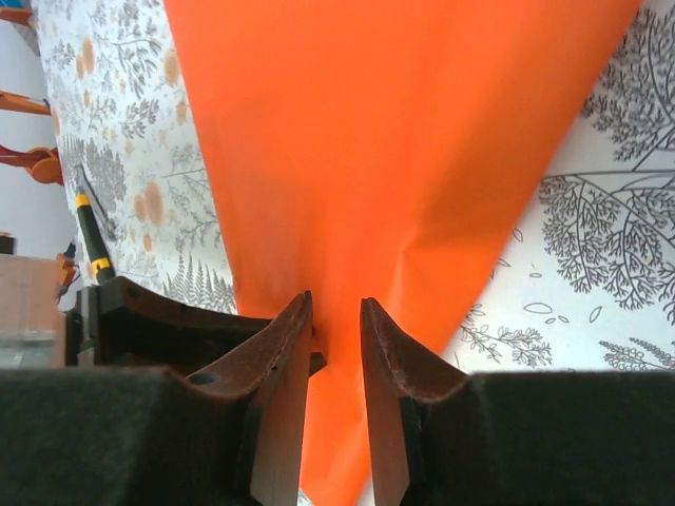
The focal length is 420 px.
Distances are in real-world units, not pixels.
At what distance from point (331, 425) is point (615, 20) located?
0.243 m

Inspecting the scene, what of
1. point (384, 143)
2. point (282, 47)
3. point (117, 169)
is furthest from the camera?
point (117, 169)

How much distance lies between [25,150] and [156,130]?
464mm

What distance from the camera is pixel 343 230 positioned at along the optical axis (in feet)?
0.778

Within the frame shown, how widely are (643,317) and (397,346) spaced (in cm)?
10.8

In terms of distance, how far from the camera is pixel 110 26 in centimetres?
43.2

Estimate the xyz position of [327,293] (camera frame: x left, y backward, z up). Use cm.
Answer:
(0.7, -25.5, -2.6)

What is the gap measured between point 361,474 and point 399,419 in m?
0.223

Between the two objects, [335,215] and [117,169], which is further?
[117,169]

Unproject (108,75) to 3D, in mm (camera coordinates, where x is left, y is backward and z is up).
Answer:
(258, -458, 197)

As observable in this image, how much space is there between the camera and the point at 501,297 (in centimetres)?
18.3

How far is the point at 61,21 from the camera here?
21.27 inches

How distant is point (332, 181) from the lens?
0.771 ft

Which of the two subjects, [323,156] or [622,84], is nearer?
[622,84]

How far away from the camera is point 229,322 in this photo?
9.42 inches

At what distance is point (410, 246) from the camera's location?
0.204 metres

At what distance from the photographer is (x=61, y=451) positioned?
3.0cm

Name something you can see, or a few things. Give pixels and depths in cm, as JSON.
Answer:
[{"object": "paper", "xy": [401, 127], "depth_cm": 19.9}]
